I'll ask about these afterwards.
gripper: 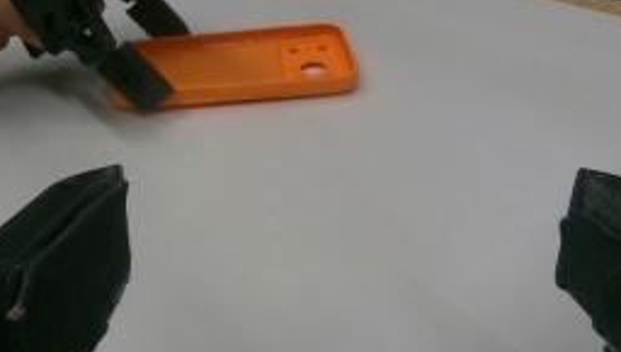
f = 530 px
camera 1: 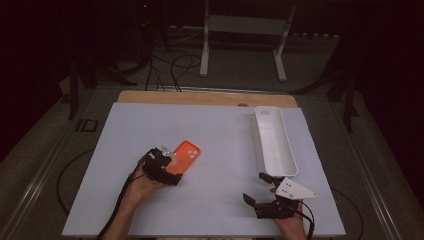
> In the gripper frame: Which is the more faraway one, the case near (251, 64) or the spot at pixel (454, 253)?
It would be the case near (251, 64).
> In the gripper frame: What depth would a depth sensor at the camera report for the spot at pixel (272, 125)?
That's 30.1 cm.
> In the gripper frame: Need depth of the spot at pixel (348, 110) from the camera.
The spot at pixel (348, 110) sits about 31.1 cm away.
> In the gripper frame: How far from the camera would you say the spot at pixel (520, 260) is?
21.5 cm, roughly.
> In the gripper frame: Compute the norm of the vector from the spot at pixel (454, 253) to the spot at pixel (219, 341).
Approximately 10.0 cm.
